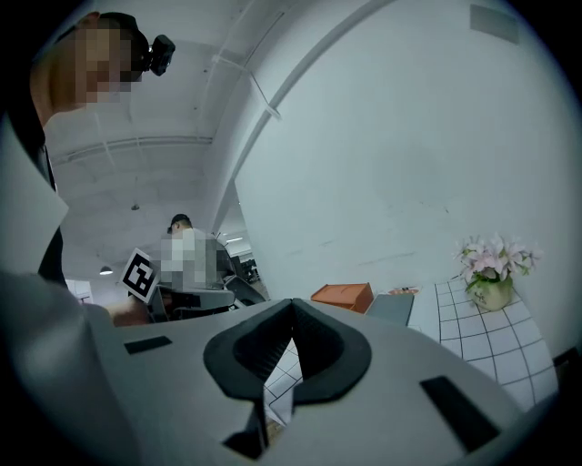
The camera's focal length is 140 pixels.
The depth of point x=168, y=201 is 130.2in.
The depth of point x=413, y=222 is 17.0in.
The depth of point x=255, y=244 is 59.2in.
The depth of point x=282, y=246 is 43.8in.
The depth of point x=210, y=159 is 89.3in.
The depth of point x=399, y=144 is 15.9in.
